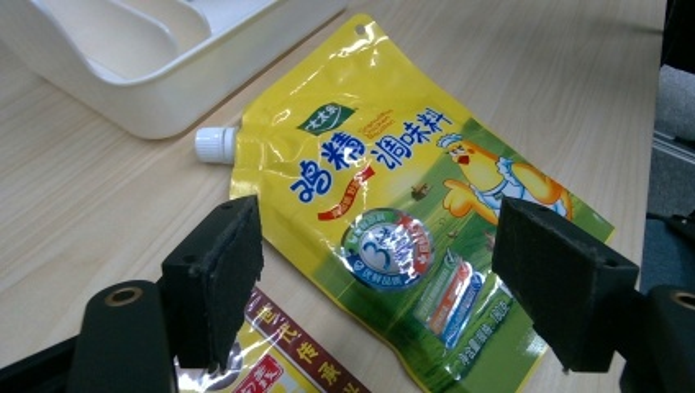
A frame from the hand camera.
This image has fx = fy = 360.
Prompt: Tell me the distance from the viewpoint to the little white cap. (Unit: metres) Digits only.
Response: 0.193

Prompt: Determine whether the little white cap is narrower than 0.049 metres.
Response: Yes

